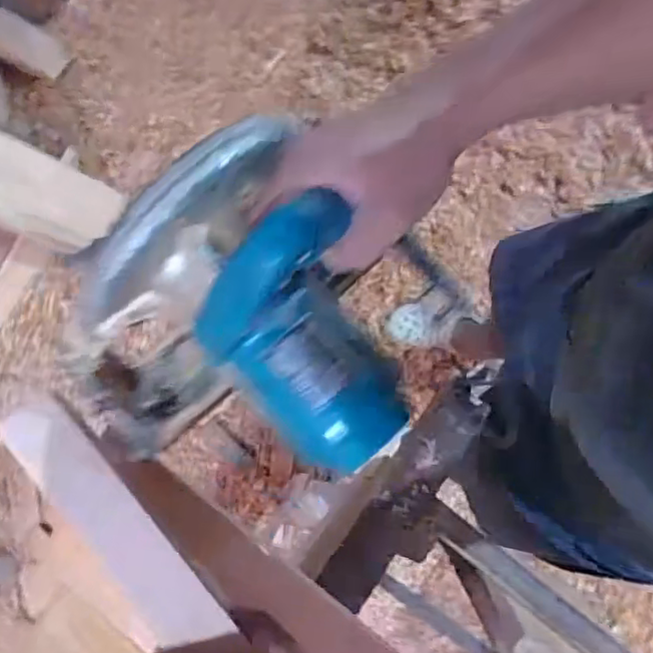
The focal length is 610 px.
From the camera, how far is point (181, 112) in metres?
1.387

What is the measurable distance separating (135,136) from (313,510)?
112.4 cm

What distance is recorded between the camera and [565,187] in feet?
4.685

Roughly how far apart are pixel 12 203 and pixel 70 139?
0.350 m

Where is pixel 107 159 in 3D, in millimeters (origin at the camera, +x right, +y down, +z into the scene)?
(-497, -375, 1326)

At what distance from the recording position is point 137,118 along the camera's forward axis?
1367mm

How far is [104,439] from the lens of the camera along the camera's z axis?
0.470 metres

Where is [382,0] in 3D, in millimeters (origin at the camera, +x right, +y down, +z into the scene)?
(112, -719, 1402)

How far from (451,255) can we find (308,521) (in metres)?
0.973

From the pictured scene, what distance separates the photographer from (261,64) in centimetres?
139.9

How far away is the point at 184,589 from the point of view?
1.418ft

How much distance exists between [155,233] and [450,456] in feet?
1.134

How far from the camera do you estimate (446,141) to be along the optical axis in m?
0.353

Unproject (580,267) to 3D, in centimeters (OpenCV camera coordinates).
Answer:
(22.2, -5.1, 58.8)

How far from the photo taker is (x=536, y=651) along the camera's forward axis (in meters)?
0.965

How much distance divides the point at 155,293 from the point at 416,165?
7.32 inches

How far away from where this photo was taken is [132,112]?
1359 mm
